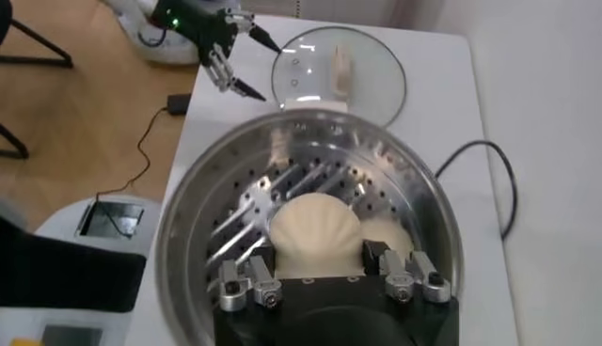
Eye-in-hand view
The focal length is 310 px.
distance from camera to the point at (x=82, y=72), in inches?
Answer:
61.3 in, roughly.
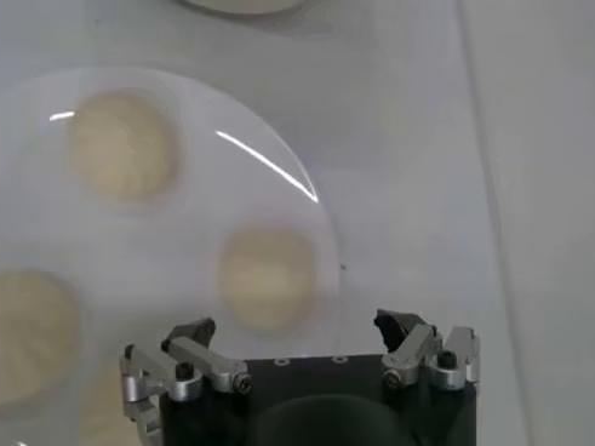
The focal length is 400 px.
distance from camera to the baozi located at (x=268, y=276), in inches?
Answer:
13.6 in, roughly.
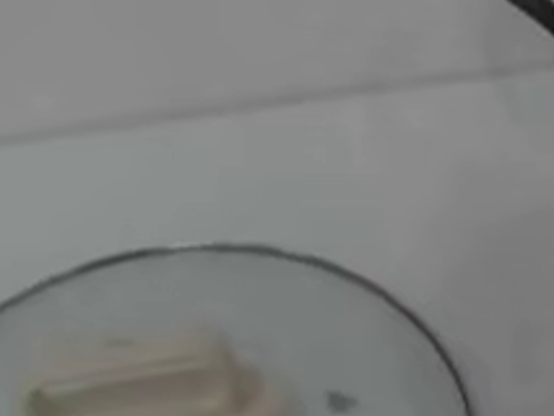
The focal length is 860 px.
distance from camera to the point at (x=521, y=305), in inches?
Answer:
16.3 in, roughly.
